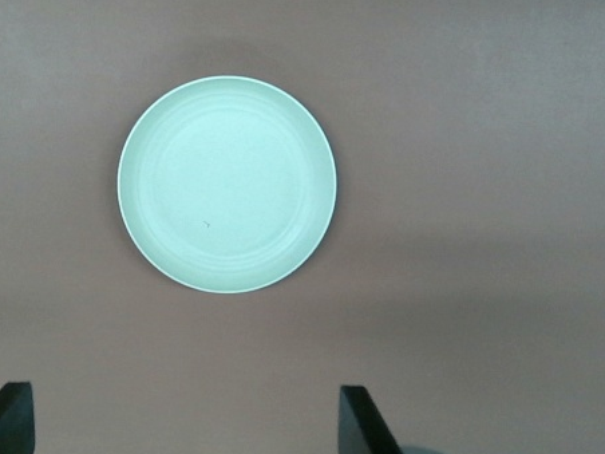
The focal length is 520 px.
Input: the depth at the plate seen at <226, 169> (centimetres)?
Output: 55.7 centimetres
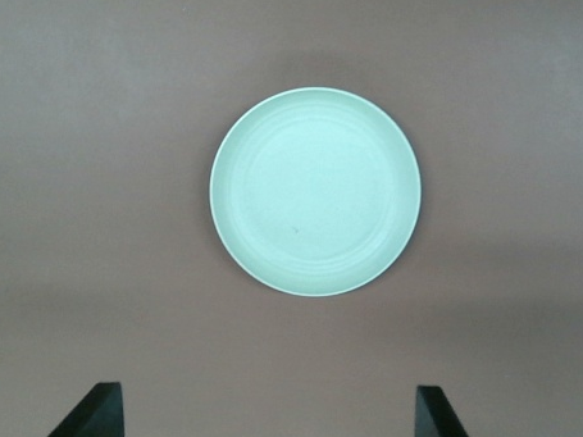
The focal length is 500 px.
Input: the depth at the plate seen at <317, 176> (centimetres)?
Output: 55.4 centimetres
